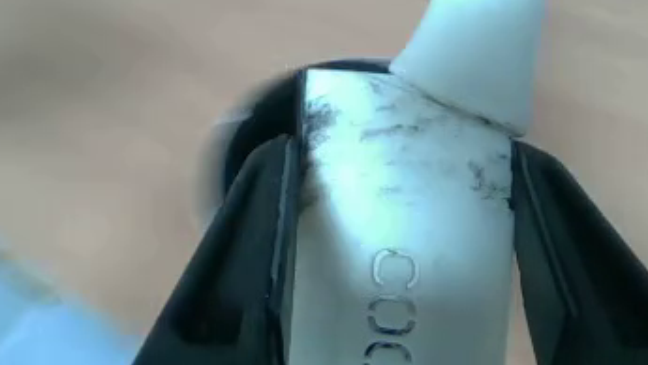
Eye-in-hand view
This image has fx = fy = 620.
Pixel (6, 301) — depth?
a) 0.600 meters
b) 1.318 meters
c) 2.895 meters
b
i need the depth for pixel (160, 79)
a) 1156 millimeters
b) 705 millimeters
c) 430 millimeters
b
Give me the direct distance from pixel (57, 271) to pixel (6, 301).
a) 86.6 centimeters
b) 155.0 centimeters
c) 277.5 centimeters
a
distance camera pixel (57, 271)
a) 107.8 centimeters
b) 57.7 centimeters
b
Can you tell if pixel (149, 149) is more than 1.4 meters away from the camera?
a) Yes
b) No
b
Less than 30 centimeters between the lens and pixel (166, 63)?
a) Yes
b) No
b
